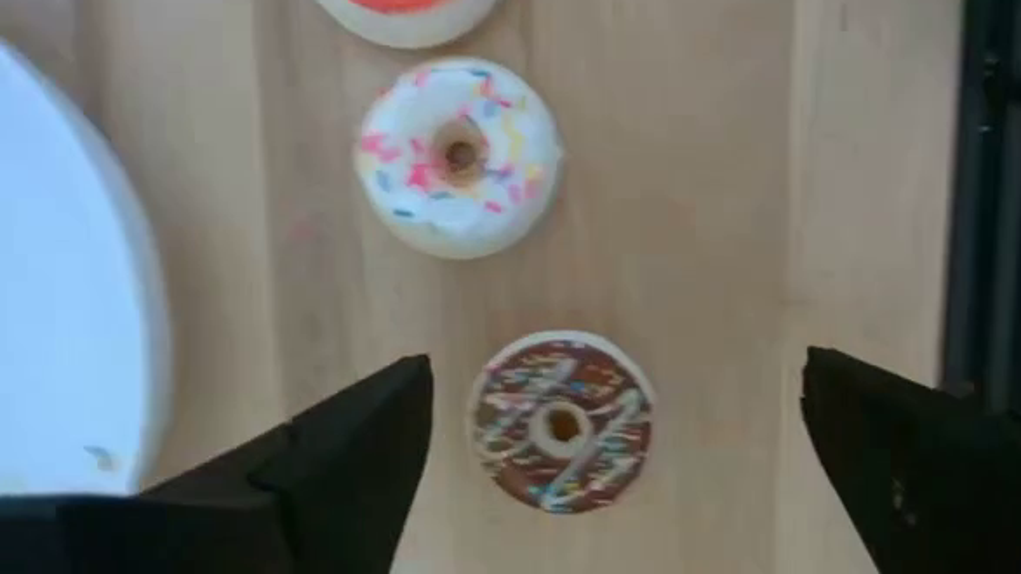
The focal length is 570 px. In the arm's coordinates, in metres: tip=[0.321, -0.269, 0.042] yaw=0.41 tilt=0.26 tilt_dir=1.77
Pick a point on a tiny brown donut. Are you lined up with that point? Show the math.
Tiny brown donut: at (560, 421)
Where the gripper would land: (593, 327)
Error right in the image ≈ -0.009 m
Error up in the image ≈ -0.025 m
Image right, in the arm's axes = (cos(yaw), sin(yaw)) = (cos(0.41), sin(0.41)) = (0.917, 0.399)
Image up, in the arm's axes = (-sin(yaw), cos(yaw)) = (-0.399, 0.917)
Move = error right × image right + error up × image up = -0.009 × (0.917, 0.399) + (-0.025) × (-0.399, 0.917) = (0.002, -0.027) m
Target = tip + move = (0.321, -0.269) + (0.002, -0.027) = (0.323, -0.296) m
Length of the move = √(0.002² + (-0.027)²) = 0.027 m
Lined up (within 0.02 m)? 0.027 ≥ 0.02, so no
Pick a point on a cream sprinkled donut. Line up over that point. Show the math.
Cream sprinkled donut: at (460, 155)
Where the gripper would land: (593, 327)
Error right in the image ≈ -0.033 m
Error up in the image ≈ 0.044 m
Image right, in the arm's axes = (cos(yaw), sin(yaw)) = (cos(0.41), sin(0.41)) = (0.917, 0.399)
Image up, in the arm's axes = (-sin(yaw), cos(yaw)) = (-0.399, 0.917)
Move = error right × image right + error up × image up = -0.033 × (0.917, 0.399) + 0.044 × (-0.399, 0.917) = (-0.048, 0.027) m
Target = tip + move = (0.321, -0.269) + (-0.048, 0.027) = (0.273, -0.242) m
Length of the move = √((-0.048)² + 0.027²) = 0.055 m
Lined up before the move (within 0.02 m)? 0.055 ≥ 0.02, so no
